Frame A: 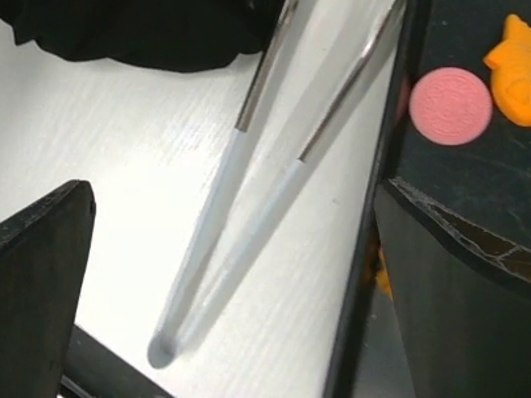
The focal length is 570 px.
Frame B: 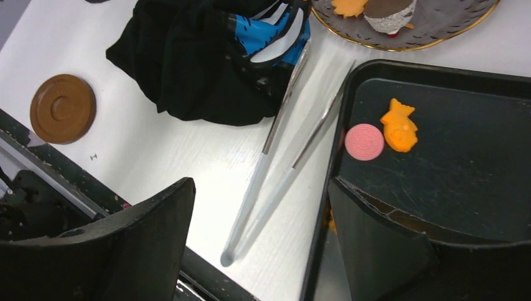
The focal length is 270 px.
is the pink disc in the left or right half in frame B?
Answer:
right
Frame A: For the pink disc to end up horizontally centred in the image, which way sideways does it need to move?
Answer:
left
